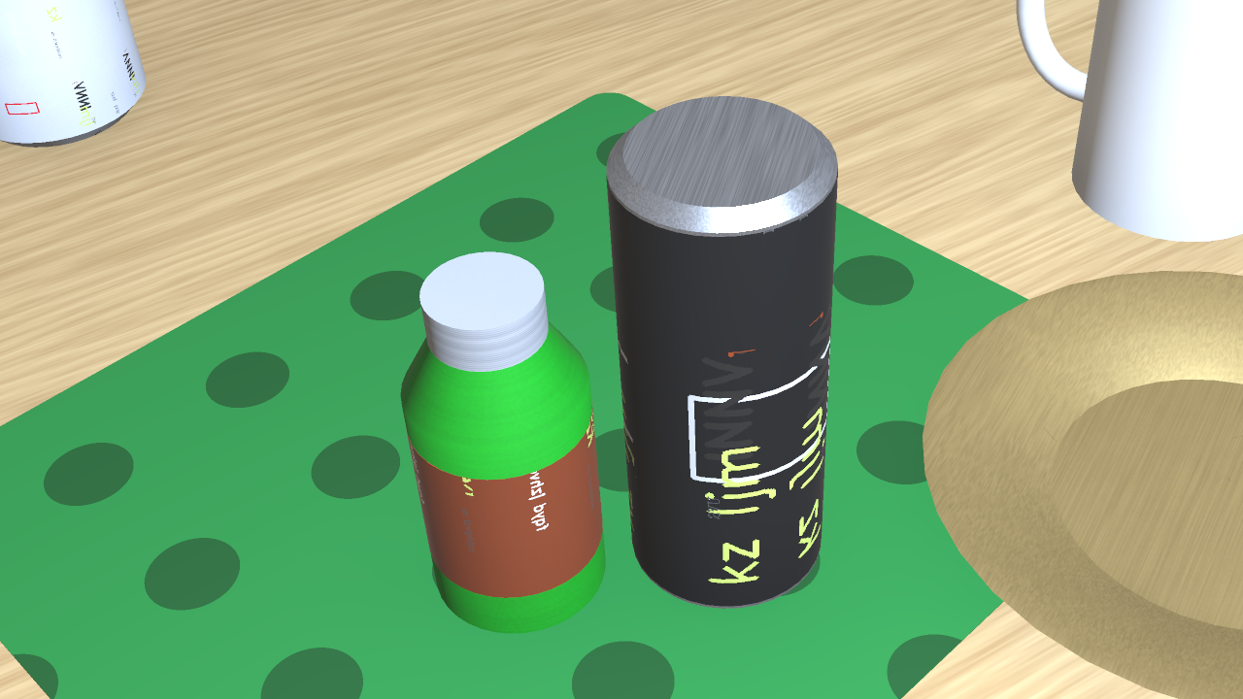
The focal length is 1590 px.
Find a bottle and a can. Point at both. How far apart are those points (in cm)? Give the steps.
Bottle: at (503, 449), depth ≈ 38.5 cm
Can: at (723, 343), depth ≈ 36.6 cm
Offset in the image plane ≈ 5.8 cm
Depth offset = 38.5 - 36.6 = 1.9 cm
Distance = √(offset in the image plane² + depth offset²) = √(5.8² + 1.9²) = 6.1 cm
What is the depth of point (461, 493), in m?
0.396
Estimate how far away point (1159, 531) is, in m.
0.440
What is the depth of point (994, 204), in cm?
56.5
